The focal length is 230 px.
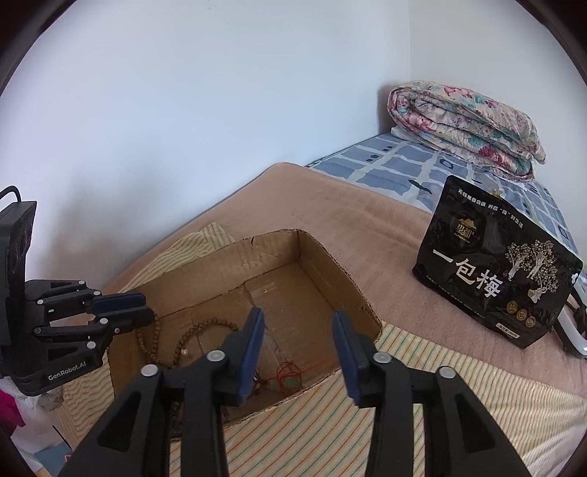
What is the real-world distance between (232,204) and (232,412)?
1.225ft

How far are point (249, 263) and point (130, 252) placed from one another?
0.877ft

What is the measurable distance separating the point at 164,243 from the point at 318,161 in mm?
475

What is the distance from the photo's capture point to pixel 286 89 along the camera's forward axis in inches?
17.30

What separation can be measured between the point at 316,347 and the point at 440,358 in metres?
0.146

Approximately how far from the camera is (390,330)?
0.235 meters

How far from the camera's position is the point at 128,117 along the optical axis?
0.236 meters

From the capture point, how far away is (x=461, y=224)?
217 mm

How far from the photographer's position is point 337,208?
1.356ft

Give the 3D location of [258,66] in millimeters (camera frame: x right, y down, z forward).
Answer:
(-79, -402, 352)

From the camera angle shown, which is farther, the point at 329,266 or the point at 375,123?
the point at 375,123

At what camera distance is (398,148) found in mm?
736

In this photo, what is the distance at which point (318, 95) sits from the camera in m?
0.523

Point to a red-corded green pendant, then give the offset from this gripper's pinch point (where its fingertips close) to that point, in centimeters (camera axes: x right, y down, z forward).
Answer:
(288, 380), offset (-0.8, 8.7, 7.0)

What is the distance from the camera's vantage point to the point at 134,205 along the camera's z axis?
1.051 ft

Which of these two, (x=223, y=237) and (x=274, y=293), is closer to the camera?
(x=274, y=293)

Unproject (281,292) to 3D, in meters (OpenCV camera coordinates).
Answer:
(-0.017, 0.046, 0.275)
